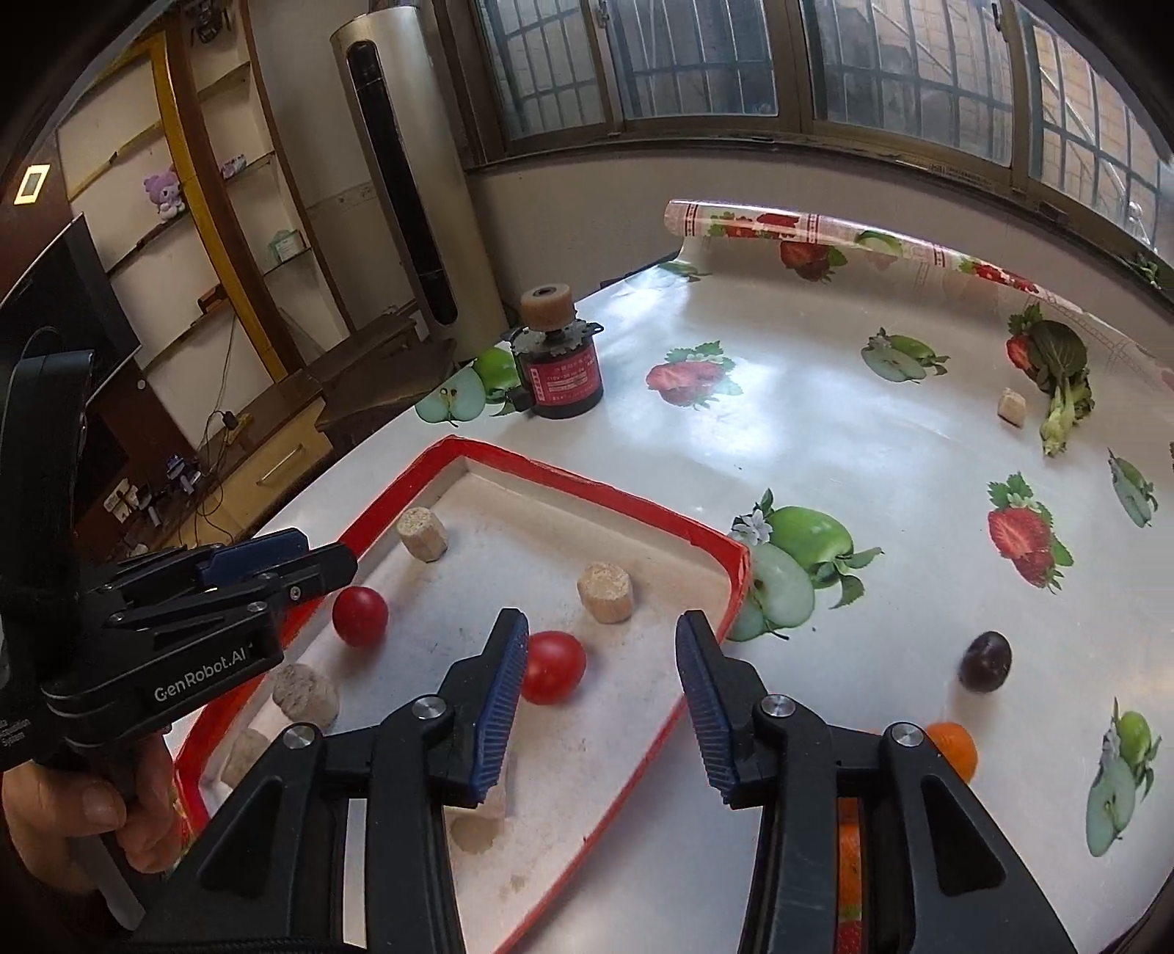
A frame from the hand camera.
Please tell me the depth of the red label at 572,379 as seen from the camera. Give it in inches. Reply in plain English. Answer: The distance between the lens and the red label at 572,379 is 11.8 in.
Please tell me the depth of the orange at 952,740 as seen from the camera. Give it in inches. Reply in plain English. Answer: The distance between the lens and the orange at 952,740 is 4.4 in.
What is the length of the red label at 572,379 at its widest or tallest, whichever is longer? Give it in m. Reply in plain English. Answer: At full length, the red label at 572,379 measures close to 0.048 m.
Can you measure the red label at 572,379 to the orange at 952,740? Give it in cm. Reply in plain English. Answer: The 3D distance between the red label at 572,379 and the orange at 952,740 comes to 29.5 cm.
